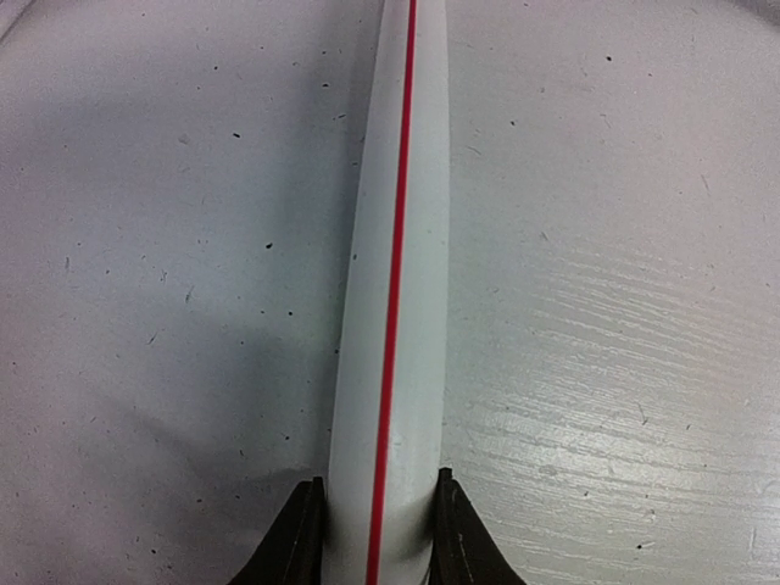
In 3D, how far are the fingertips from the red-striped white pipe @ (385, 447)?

1.4cm

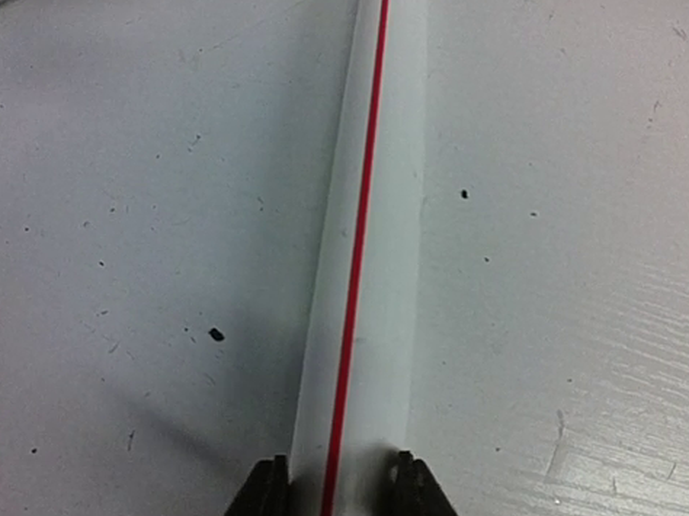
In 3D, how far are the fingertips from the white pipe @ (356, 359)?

2.5cm

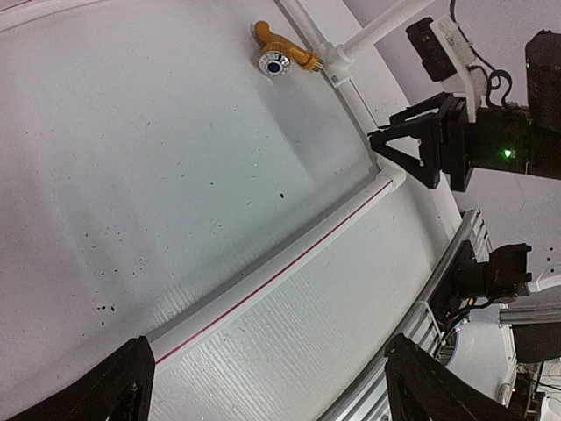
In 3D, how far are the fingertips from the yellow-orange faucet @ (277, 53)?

35.0cm

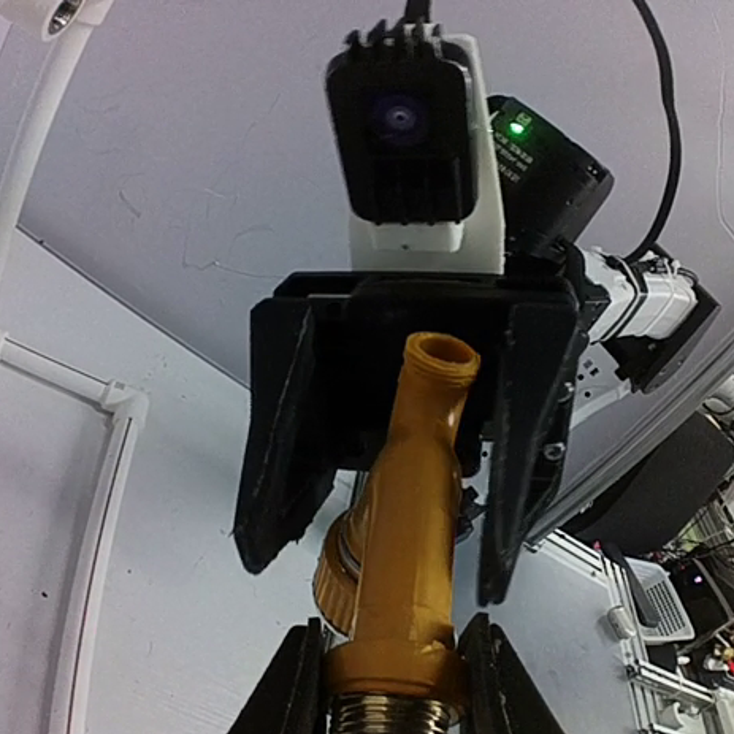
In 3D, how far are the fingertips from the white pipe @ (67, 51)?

42.3cm

